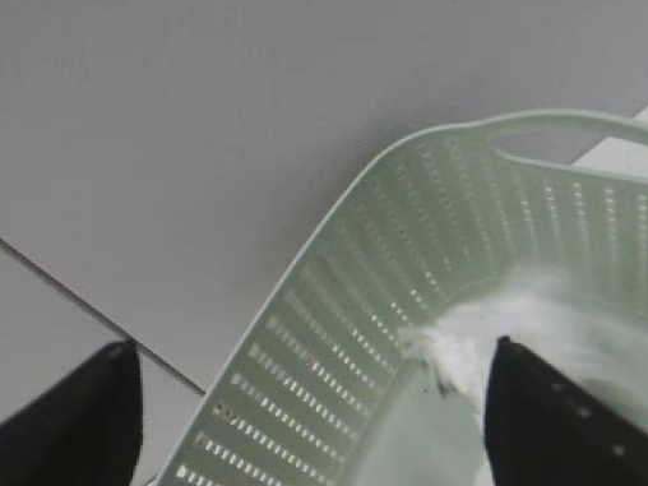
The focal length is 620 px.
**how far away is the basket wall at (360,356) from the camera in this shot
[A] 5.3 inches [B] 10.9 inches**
[B]

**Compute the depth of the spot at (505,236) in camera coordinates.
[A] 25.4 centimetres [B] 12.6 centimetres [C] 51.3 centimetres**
[A]

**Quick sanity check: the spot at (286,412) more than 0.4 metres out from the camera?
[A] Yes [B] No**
[B]

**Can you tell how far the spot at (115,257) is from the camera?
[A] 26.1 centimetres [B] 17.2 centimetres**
[A]

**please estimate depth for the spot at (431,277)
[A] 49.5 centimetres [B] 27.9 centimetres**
[B]

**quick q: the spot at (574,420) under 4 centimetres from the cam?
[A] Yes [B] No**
[B]

